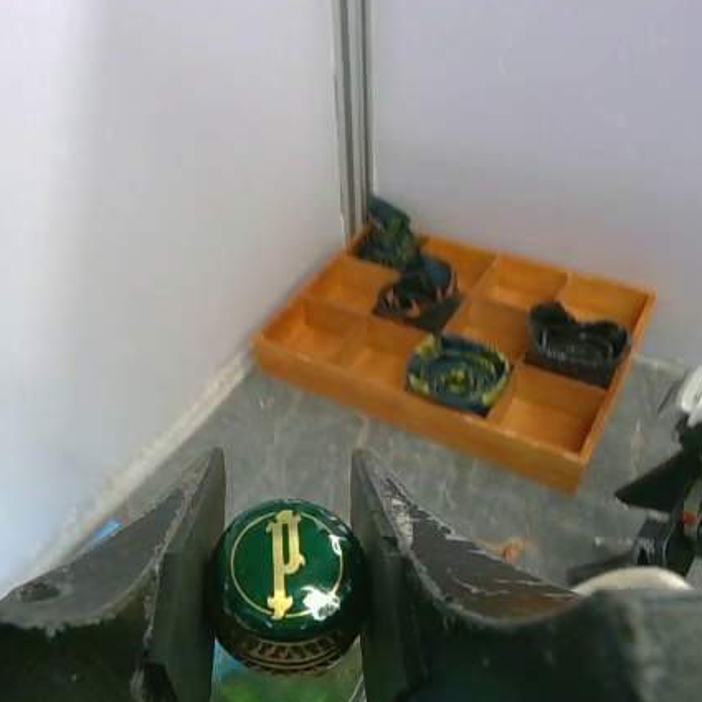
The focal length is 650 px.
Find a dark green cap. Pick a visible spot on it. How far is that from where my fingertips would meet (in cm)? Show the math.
Where the fingertips would meet: pixel (287, 460), depth ≈ 14.9 cm
Dark green cap: pixel (289, 569), depth ≈ 10.4 cm
Forward = object depth − fingertip depth = 10.4 − 14.9 = -4.5 cm
Right of the fingertips ≈ 0.1 cm
Down from the fingertips ≈ 1.2 cm
Distance = √(forward² + right² + down²) = √((-4.5)² + 0.1² + 1.2²) = 4.7 cm
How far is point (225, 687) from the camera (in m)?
0.133
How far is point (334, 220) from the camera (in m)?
0.799
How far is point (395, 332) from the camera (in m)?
0.678
